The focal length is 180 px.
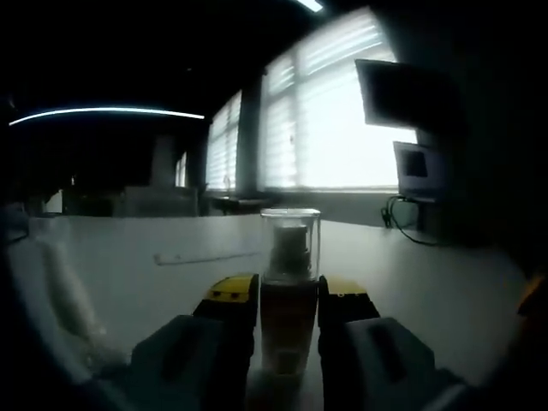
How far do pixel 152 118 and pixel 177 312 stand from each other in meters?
4.544

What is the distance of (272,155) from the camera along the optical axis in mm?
1986

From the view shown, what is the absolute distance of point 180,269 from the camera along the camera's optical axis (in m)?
0.261

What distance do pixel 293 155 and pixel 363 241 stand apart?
1384 millimetres

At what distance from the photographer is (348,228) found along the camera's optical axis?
688 mm

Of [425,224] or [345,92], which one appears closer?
[425,224]

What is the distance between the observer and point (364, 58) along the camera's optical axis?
1058mm

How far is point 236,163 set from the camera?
259.3 cm

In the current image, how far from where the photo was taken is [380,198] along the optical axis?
1.077m

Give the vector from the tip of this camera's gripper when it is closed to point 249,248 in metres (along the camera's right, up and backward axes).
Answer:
(-0.069, -0.062, -0.289)

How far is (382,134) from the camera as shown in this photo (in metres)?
1.050

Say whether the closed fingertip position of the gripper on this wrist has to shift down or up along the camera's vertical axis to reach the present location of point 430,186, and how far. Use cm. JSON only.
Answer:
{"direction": "up", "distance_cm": 11.8}

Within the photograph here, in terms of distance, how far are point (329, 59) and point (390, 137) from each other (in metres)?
1.046

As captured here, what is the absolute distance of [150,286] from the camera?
7.27 inches

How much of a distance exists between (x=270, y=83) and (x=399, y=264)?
248.0 centimetres

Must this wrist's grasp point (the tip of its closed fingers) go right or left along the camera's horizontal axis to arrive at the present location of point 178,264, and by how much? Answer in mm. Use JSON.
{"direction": "left", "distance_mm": 183}

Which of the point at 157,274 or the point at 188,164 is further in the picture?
the point at 188,164

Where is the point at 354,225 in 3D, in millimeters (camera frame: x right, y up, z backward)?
(325, -108, -739)

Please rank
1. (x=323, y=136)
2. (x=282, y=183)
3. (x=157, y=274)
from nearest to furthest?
(x=157, y=274), (x=323, y=136), (x=282, y=183)

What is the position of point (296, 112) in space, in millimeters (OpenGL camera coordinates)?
(168, 902, -1701)

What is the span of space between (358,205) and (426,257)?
0.958 m

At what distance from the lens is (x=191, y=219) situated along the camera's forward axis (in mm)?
801

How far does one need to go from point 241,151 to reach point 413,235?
2400 mm

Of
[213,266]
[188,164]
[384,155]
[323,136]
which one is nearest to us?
[213,266]

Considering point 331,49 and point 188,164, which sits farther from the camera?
point 188,164

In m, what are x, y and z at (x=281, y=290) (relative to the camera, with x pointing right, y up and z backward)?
(0.001, -0.050, -0.093)

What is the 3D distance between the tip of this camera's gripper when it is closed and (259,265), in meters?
0.210
